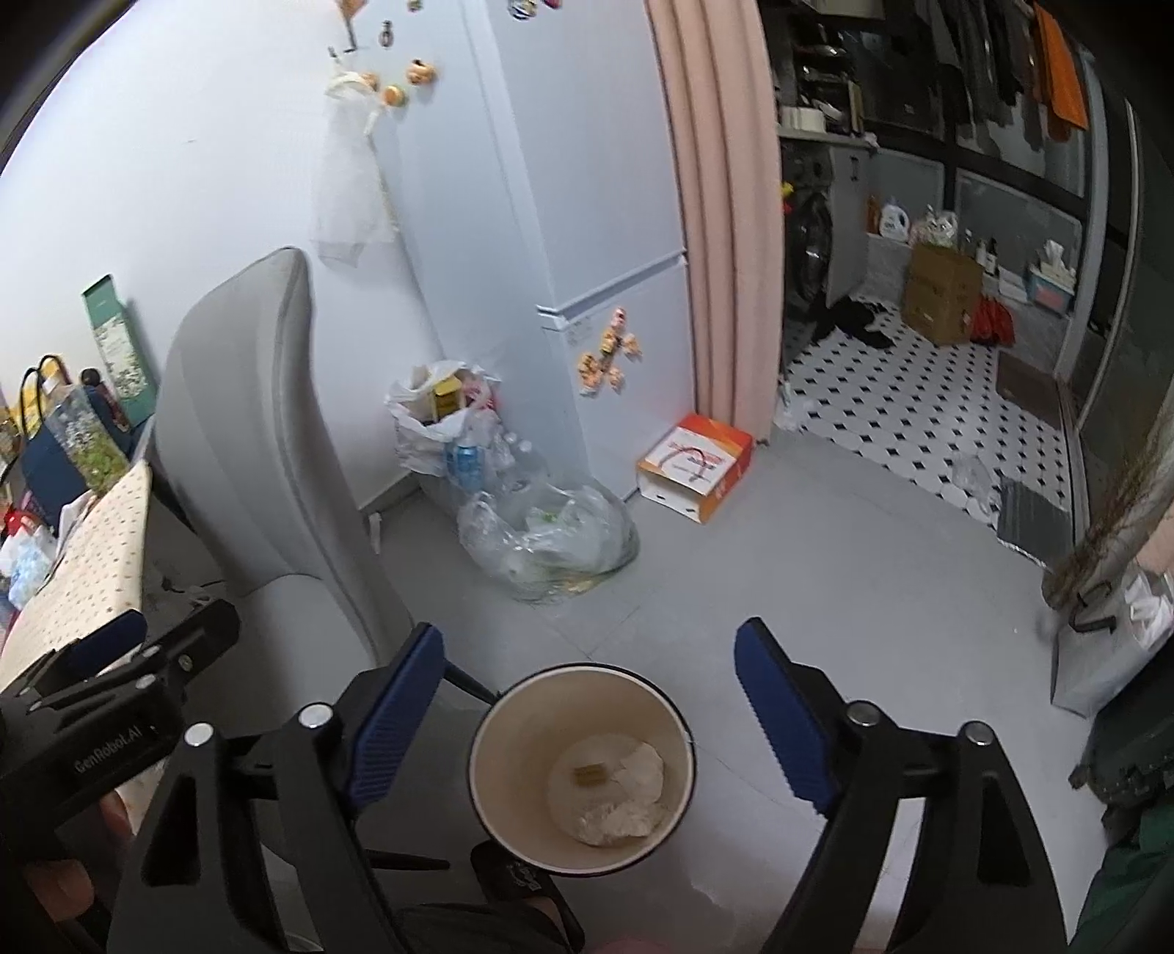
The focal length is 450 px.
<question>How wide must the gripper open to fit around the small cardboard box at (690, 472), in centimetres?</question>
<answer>23.2</answer>
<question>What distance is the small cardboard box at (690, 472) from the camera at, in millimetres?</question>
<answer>1115</answer>
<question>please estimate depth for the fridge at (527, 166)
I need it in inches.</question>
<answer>22.7</answer>
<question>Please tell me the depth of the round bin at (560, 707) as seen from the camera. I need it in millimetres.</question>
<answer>540</answer>
